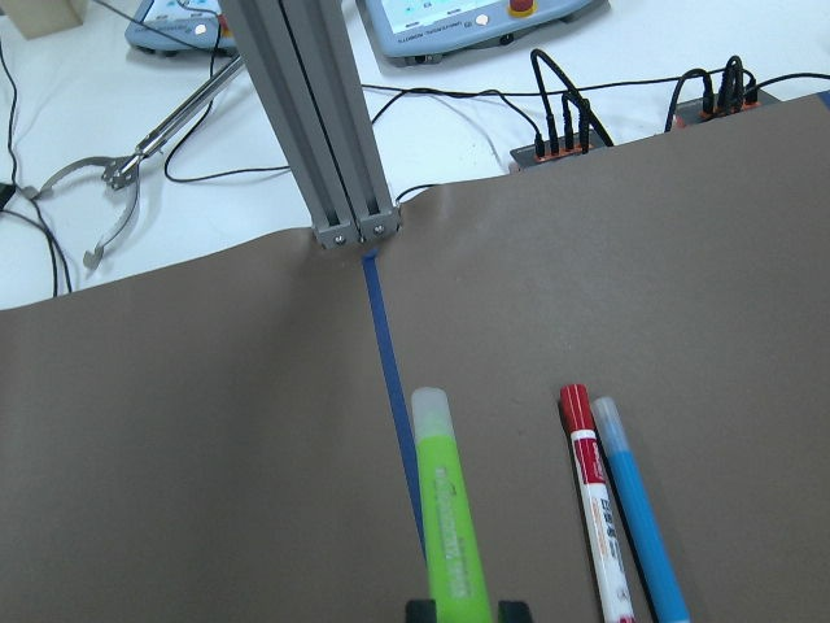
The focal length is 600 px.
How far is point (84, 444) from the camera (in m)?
0.428
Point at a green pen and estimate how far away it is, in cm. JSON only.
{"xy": [454, 563], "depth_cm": 18.4}
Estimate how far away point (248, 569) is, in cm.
36.9
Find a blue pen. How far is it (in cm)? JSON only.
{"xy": [662, 583], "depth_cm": 32.3}
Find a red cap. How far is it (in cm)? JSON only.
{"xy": [572, 395], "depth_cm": 38.6}
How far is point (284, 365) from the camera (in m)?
0.440
